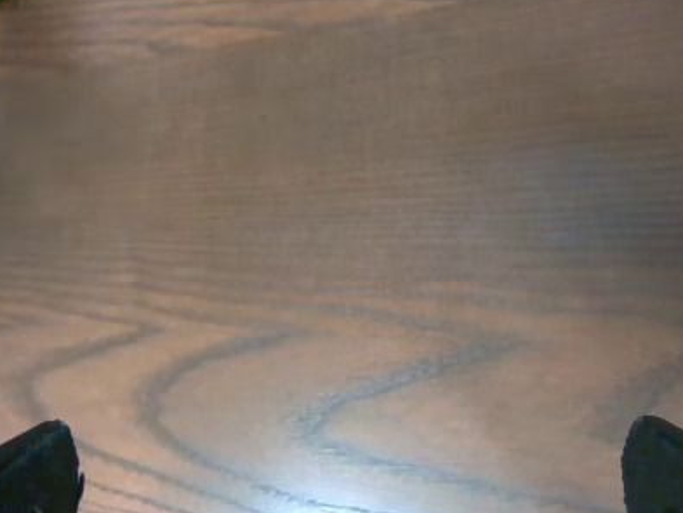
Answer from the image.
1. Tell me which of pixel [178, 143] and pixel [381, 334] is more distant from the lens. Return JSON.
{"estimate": "pixel [178, 143]"}
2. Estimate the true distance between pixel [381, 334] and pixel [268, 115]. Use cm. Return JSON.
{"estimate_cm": 14.6}
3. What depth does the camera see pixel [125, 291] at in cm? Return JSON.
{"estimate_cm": 33.5}
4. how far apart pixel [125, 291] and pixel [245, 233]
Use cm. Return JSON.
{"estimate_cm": 8.5}
